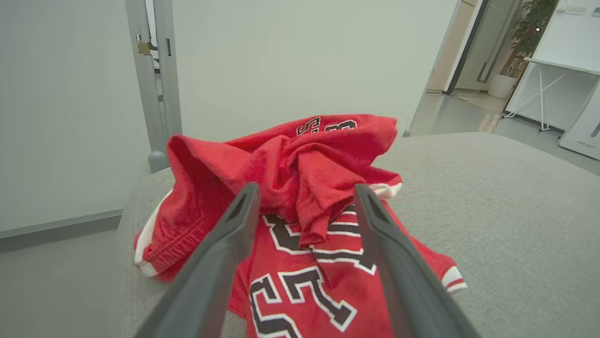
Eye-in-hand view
Is it the seat at pixel (499,201) or the clothing at pixel (303,156) that's farther from the camera? The seat.
Quick one: how much further out is the point at (514,99) than the point at (558,257) (centimeters)? No need to be exact. Say it as you would aloud. Two hundred forty centimetres.
If I'm looking through this camera, how far away is the point at (240,47) (centimeters)? No need to be exact. Say it as you would aloud. Fifty-seven centimetres.
I'd like the distance from the camera to the point at (105,57). I need it in centimeters. No need to be exact. Say it as you would aloud. Forty-six centimetres.
Looking at this photo, would you say the point at (480,102) is nearer to the camera than the point at (521,206)? Return a boolean. False
